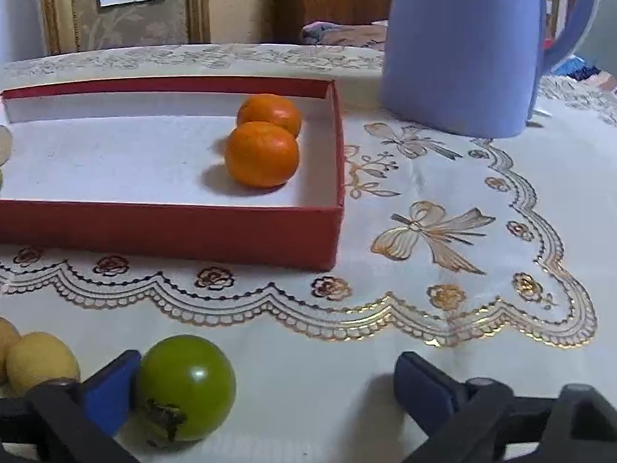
Which would a tape measure from the camera show a smaller reading for, the blue kettle or the green tomato @ column 184, row 379? -> The green tomato
Viewing this photo upside down, on which side of the green tomato @ column 184, row 379 does the blue kettle appear: left or right? -> Left
If this photo were rotated 90 degrees clockwise, would the green tomato @ column 184, row 379 be above or below the blue kettle? -> Above
Would shoving the red tray @ column 113, row 165 leftward bring it closer to the middle of the picture? -> No
